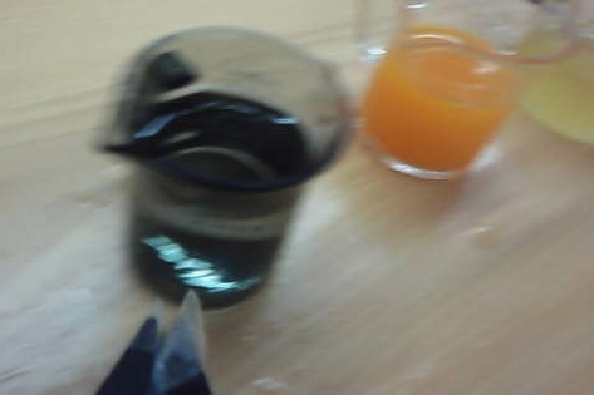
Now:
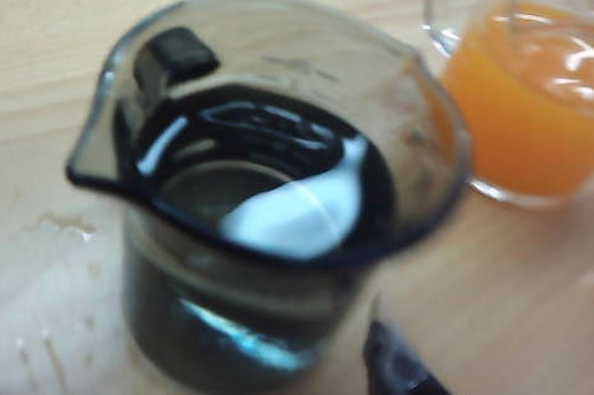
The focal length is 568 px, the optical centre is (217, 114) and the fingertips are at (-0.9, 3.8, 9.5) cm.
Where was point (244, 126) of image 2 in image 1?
[215, 121]
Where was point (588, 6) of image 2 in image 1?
[486, 24]
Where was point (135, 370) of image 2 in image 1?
[133, 295]
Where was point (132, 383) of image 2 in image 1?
[131, 303]
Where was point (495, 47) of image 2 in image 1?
[402, 59]
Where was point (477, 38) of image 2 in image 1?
[390, 53]
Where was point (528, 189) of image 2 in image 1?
[427, 165]
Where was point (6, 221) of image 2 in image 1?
[38, 197]
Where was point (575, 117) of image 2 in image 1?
[457, 109]
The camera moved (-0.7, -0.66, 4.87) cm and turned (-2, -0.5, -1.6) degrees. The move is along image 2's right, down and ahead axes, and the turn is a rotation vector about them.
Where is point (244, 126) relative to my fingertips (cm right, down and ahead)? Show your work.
In image 1: (215, 121)
Lens distortion: small
Without the rotation = (215, 121) rotated by (2, 0.5, 1.6) degrees = (220, 101)
Parallax in y = 101 - 126 = -25 px
Pixels from centre = 101 - 114 = -13 px
Depth = (focal length * move down - pixels from centre * move ahead) / parallax = (568 * (-0.66) - (-13) * 4.87) / (-25) = (-374.88 - (-63.31)) / (-25) = -311.57 / (-25) = 12.5 cm
Right of the camera = (x - centre x) * depth / focal length = (244 - 217) * 12.5 / 568 = 0.6 cm
Down from the camera = (y - centre y) * depth / focal length = (126 - 114) * 12.5 / 568 = 0.3 cm
From the fingertips = (right, down, depth) - fingertips = (0.6, 0.3, 12.5) - (-0.9, 3.8, 9.5) = (1.5, -3.5, 3.0) cm
If I closed now, would that point be between the fingertips? no
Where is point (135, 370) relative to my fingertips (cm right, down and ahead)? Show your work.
In image 1: (133, 295)
Lens distortion: small
Without the rotation = (133, 295) rotated by (2, 0.5, 1.6) degrees = (134, 271)
Parallax in y = 271 - 370 = -99 px
Pixels from centre = 271 - 114 = 157 px
Depth = (focal length * move down - pixels from centre * move ahead) / parallax = (568 * (-0.66) - 157 * 4.87) / (-99) = (-374.88 - 764.59) / (-99) = -1139.47 / (-99) = 11.5 cm
Right of the camera = (x - centre x) * depth / focal length = (135 - 217) * 11.5 / 568 = -1.7 cm
Down from the camera = (y - centre y) * depth / focal length = (370 - 114) * 11.5 / 568 = 5.2 cm
From the fingertips = (right, down, depth) - fingertips = (-1.7, 5.2, 11.5) - (-0.9, 3.8, 9.5) = (-0.8, 1.4, 2.0) cm
If I closed now, would that point be between the fingertips? no
